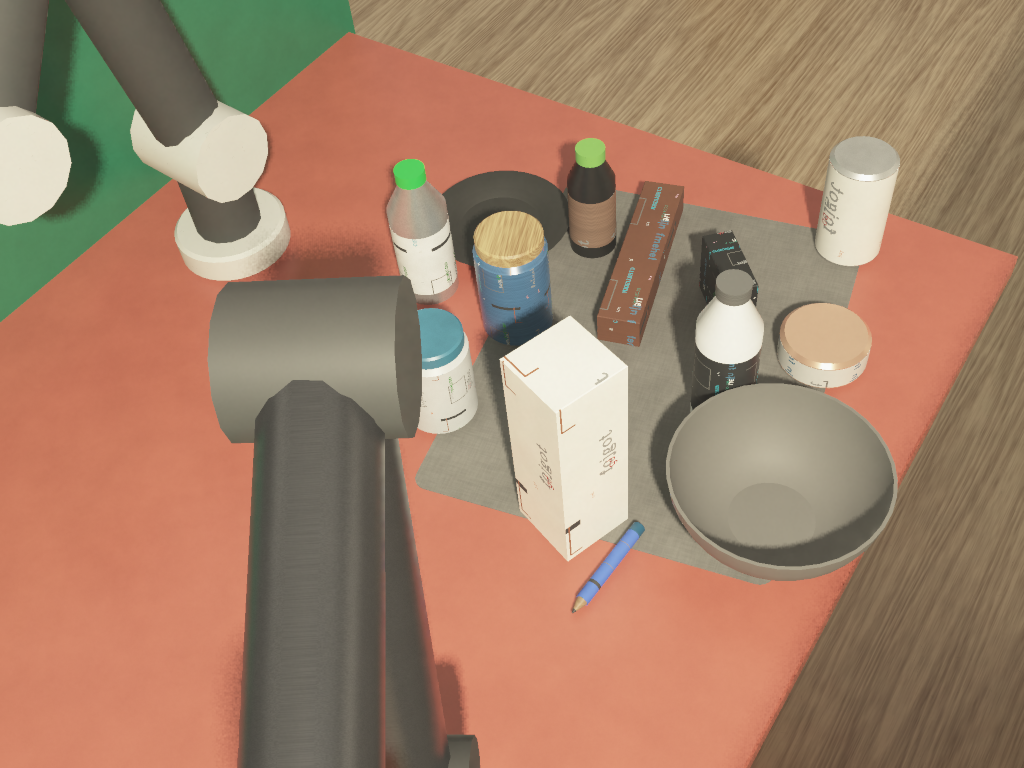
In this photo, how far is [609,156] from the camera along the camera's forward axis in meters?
1.313

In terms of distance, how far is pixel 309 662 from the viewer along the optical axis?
0.425 meters

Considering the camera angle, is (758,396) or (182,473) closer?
(758,396)

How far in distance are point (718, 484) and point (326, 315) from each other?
23.50 inches

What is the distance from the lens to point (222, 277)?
4.013 ft

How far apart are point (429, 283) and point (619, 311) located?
0.199 metres

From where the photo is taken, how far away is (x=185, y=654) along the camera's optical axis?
0.950m

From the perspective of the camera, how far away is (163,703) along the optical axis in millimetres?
923

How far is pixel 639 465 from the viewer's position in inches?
40.71

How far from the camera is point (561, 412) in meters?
0.819

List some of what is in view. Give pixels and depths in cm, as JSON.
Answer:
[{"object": "can", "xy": [856, 200], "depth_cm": 109.8}]

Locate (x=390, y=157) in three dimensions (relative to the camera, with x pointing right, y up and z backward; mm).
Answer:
(-144, 269, -1344)

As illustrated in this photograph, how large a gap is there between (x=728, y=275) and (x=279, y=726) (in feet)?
2.044

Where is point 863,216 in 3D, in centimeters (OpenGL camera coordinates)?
(34.5, 16.4, -111.2)

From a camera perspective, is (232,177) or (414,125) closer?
(232,177)

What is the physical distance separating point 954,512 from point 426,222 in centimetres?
105.2

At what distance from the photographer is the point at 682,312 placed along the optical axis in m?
1.149

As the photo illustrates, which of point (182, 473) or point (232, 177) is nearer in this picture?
point (182, 473)
